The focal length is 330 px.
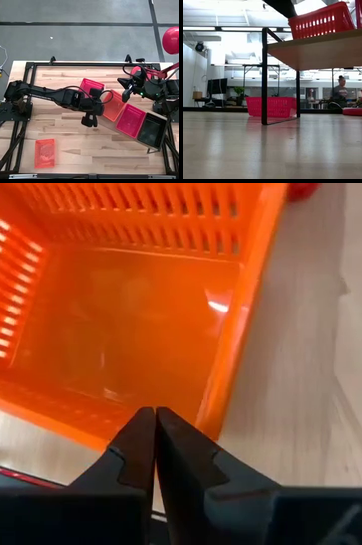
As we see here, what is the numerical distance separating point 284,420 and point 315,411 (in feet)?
0.08

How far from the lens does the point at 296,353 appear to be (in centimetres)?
30.6

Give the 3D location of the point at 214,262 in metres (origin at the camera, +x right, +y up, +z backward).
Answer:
(0.028, 0.090, -0.296)

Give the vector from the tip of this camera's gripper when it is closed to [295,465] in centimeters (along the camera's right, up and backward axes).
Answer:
(10.1, -6.5, -18.0)

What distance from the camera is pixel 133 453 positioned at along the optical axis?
0.230 ft

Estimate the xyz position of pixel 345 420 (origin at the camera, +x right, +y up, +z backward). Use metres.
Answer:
(0.132, -0.046, -0.288)

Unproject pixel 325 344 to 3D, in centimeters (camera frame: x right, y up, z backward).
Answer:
(12.2, 1.7, -30.2)

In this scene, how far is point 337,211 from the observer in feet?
1.05

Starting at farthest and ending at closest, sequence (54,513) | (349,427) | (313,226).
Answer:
(313,226) > (349,427) > (54,513)

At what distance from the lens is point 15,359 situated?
327 mm

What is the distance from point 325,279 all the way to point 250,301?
17.8 centimetres

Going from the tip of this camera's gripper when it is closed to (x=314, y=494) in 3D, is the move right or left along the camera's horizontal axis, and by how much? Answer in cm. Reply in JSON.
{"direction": "right", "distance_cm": 2.2}

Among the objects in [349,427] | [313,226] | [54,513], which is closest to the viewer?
[54,513]

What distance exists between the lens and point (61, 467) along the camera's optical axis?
1.104 ft

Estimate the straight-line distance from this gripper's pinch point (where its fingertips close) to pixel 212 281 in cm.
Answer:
20.9

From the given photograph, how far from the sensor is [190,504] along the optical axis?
0.220ft

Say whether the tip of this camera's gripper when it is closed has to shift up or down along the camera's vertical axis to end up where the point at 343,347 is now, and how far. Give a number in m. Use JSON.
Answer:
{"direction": "up", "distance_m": 0.034}

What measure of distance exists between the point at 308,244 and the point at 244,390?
147 millimetres

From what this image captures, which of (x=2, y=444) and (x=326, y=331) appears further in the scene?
(x=2, y=444)

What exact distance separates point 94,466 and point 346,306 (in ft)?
0.97

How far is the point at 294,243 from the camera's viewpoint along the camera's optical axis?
0.33 metres

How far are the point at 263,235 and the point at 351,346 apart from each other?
0.548ft

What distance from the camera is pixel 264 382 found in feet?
1.01

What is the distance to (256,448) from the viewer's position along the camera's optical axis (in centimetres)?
29.8

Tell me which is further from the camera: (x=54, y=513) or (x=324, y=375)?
(x=324, y=375)

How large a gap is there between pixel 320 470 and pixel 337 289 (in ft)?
0.51
